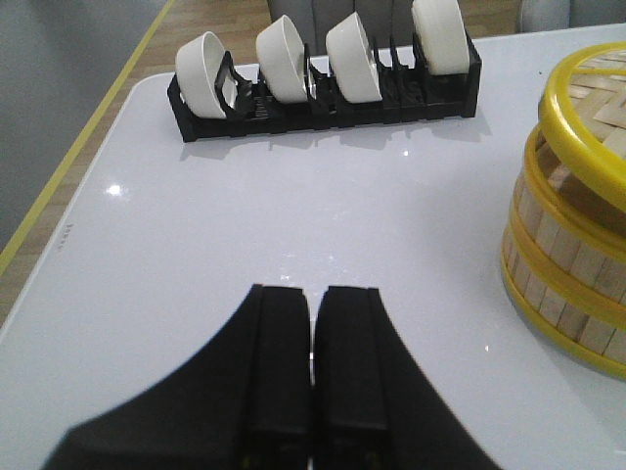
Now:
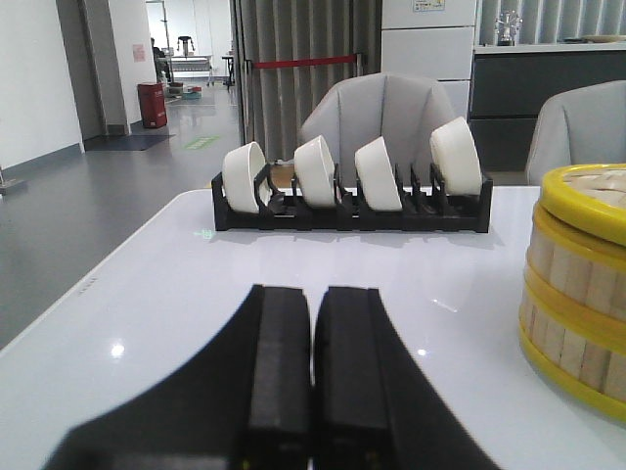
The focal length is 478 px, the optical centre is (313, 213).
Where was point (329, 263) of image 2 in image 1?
[308, 180]
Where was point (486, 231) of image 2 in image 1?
[473, 115]
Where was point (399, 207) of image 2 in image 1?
[378, 97]
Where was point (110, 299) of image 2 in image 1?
[90, 252]
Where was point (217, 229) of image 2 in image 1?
[185, 141]
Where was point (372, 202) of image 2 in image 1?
[349, 96]
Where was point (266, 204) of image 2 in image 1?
[233, 105]
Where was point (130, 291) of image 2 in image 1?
[109, 239]
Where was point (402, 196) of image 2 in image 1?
[381, 77]
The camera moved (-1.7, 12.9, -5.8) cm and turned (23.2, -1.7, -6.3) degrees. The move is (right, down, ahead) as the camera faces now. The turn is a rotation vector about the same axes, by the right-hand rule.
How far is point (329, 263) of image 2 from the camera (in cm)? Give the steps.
In image 1: (308, 180)
Lens distortion: small
With the camera's turn undone = (308, 180) rotated by (-23.2, 1.7, 6.3) degrees = (315, 380)
Shift in y = 380 - 263 = 117 px
Pixels from centre = 380 - 213 = 167 px
Depth = (focal length * move down - pixels from centre * move ahead) / shift = (478 * 12.9 - 167 * (-5.8)) / 117 = (6166.2 - (-968.6)) / 117 = 7134.8 / 117 = 61.0 cm
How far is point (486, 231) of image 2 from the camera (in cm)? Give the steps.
In image 1: (473, 115)
Lens distortion: small
With the camera's turn undone = (473, 115) rotated by (-23.2, 1.7, 6.3) degrees = (489, 330)
Shift in y = 330 - 231 = 99 px
Pixels from centre = 330 - 213 = 117 px
Depth = (focal length * move down - pixels from centre * move ahead) / shift = (478 * 12.9 - 117 * (-5.8)) / 99 = (6166.2 - (-678.6)) / 99 = 6844.8 / 99 = 69.1 cm
